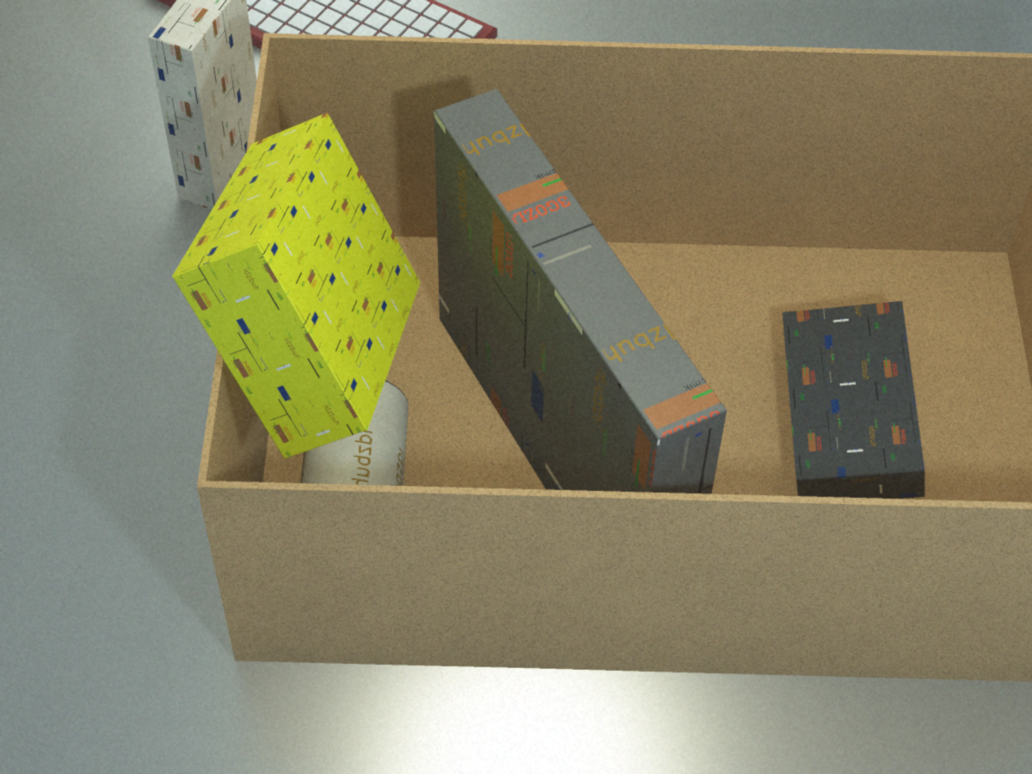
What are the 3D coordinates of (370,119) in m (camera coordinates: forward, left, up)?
(1.429, 0.112, 0.206)

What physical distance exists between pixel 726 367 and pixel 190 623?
459mm

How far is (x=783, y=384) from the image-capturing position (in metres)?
1.45

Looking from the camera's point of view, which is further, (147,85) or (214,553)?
(147,85)

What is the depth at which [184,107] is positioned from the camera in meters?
1.46

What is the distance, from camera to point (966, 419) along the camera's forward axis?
143.6cm

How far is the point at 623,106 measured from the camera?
4.634 feet

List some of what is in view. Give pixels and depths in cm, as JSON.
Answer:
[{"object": "box", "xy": [853, 402], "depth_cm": 138.8}]

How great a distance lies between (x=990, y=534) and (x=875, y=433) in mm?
225

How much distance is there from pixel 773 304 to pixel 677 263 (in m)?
0.09

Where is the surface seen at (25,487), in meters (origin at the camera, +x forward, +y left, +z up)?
(1.388, 0.366, -0.075)

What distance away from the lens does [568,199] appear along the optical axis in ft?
4.10

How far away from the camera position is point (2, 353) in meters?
1.46

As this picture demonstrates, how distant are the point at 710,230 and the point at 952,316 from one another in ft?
0.68

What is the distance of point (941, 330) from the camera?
148.8 cm

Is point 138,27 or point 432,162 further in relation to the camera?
point 138,27

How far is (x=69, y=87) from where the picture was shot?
1.64 meters

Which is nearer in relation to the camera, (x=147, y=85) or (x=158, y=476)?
(x=158, y=476)
